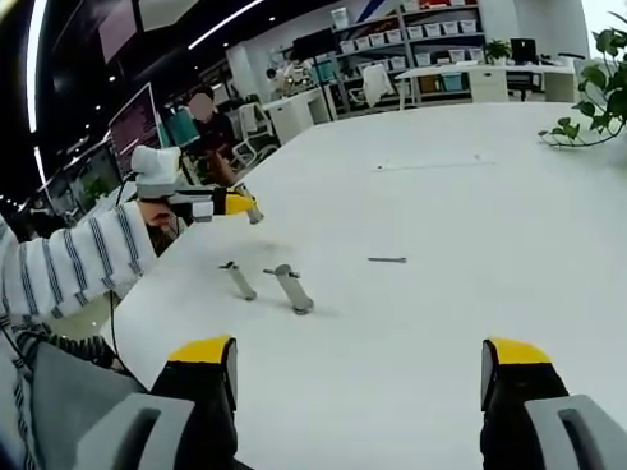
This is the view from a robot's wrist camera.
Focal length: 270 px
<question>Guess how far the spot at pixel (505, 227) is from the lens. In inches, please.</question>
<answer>~11.9 in</answer>
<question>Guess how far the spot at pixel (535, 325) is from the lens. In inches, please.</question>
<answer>~7.3 in</answer>
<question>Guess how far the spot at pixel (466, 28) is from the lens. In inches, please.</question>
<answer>~122.7 in</answer>
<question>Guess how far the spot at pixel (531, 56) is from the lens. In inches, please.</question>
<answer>~76.5 in</answer>
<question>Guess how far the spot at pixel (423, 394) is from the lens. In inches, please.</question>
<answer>~7.5 in</answer>
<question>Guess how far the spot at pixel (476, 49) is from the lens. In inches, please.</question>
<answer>~129.0 in</answer>
